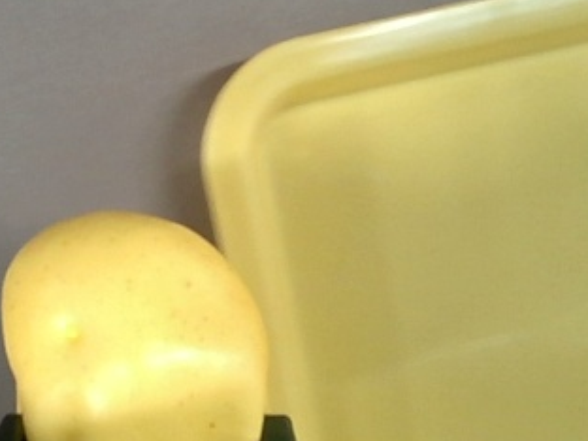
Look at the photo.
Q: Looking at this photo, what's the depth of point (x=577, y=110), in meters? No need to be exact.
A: 0.28 m
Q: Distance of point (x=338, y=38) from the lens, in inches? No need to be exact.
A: 9 in
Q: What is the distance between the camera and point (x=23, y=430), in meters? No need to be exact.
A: 0.14 m
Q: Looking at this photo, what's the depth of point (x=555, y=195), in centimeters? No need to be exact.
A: 28 cm
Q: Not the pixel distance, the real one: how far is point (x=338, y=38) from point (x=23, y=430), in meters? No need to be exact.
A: 0.16 m
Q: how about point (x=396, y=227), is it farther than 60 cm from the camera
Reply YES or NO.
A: NO
